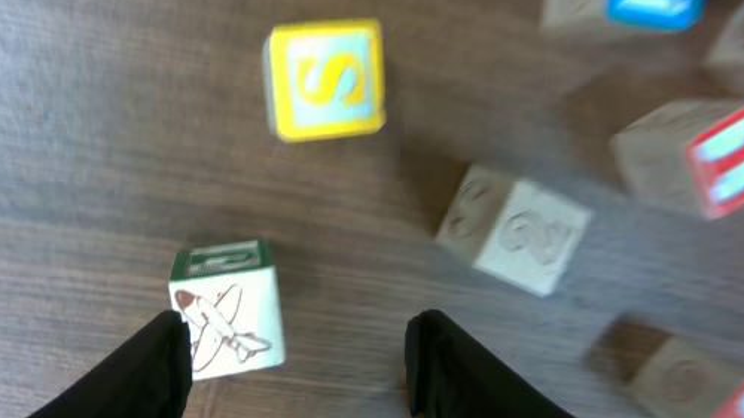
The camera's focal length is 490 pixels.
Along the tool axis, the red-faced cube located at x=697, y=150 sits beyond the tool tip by 3 inches.
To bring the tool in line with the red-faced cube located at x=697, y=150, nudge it right.
